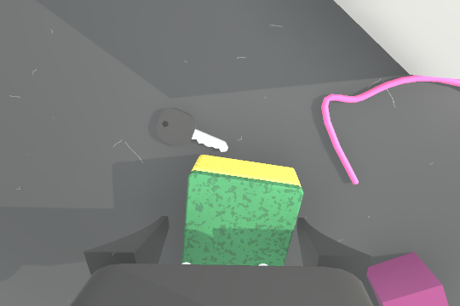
What is the remaining forward travel for the fingers to reach the key?
roughly 0.010 metres
what in-plane offset gets the end effector aligned with the block near (405, 283) in the wrist cam view
0.117 metres to the right / 0.041 metres down
What planar move lines the claw up with the sponge near (239, 212), no forward motion?
0.006 metres to the right / 0.021 metres up
Is the TCP nearer the point at (457, 82) or the point at (101, 161)?
the point at (101, 161)
